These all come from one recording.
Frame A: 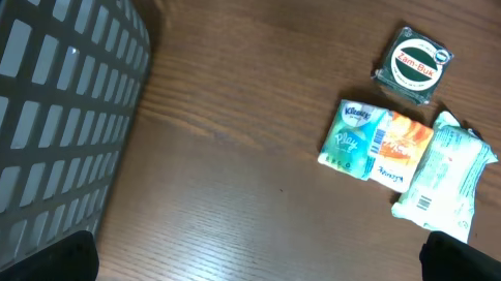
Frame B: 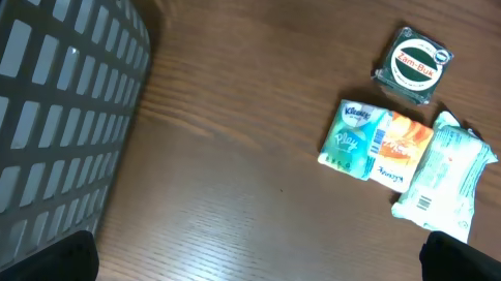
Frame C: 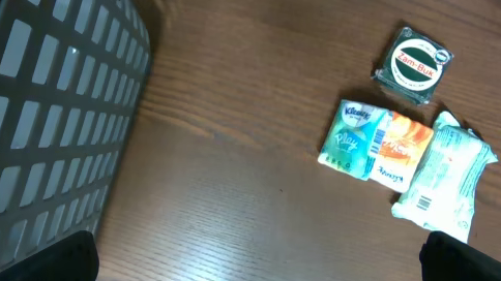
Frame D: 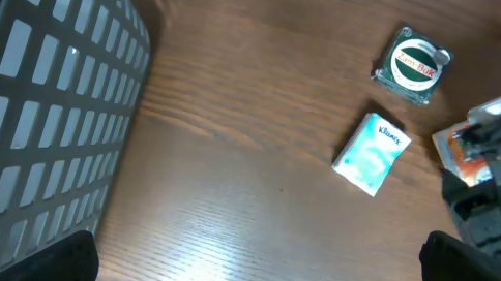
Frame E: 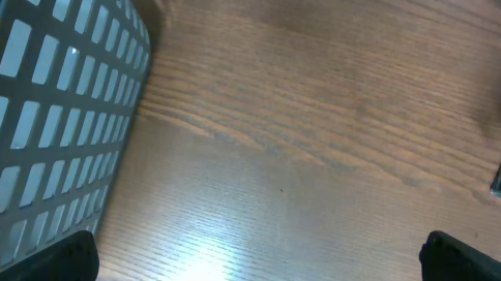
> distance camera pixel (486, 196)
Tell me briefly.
Maybe 37.1 centimeters.
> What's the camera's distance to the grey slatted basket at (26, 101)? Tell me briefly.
That's 17.8 centimeters.
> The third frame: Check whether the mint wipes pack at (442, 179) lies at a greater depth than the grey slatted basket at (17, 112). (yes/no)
Yes
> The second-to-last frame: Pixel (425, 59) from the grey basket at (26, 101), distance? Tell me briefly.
Around 36.0 centimeters, point to point.
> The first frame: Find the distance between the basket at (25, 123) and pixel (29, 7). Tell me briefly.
Roughly 6.3 centimeters in a straight line.
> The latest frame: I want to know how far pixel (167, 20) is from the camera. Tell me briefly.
Around 38.9 centimeters.
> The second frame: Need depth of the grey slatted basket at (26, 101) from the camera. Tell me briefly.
Around 17.8 centimeters.
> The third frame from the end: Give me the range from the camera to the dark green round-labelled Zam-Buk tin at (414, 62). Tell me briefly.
It's about 35.3 centimeters away.
